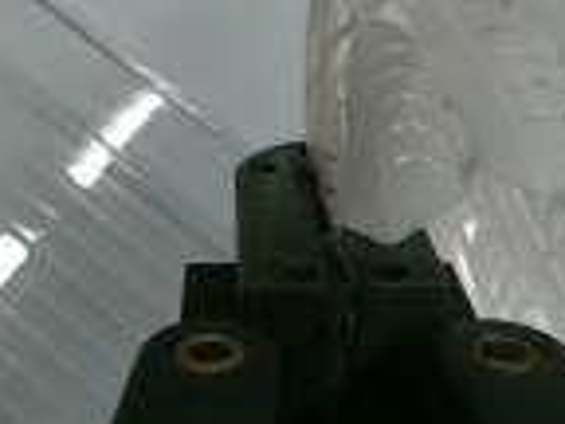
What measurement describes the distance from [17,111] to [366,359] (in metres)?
0.23

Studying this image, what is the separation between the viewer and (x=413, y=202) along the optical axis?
0.298 ft

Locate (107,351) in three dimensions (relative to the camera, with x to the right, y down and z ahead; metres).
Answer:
(-0.054, 0.043, 0.259)

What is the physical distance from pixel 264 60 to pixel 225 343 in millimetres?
229

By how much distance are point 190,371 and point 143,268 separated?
19.9 cm

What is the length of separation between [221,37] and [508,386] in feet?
0.79

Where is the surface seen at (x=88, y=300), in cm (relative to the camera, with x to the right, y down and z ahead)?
(-6.1, 2.7, 26.4)

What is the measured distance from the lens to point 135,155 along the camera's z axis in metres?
0.28

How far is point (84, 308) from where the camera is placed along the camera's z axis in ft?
0.86

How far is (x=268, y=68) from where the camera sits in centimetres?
29.6

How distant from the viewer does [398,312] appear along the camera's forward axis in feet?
0.28

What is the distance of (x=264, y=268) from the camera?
88mm

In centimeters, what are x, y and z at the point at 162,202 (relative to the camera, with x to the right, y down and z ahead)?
(-4.0, -0.3, 27.7)

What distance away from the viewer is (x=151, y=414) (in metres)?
0.07

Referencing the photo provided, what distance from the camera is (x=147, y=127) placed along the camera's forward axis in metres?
0.28

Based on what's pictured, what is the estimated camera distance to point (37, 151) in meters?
0.28

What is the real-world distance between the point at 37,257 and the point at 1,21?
0.288ft
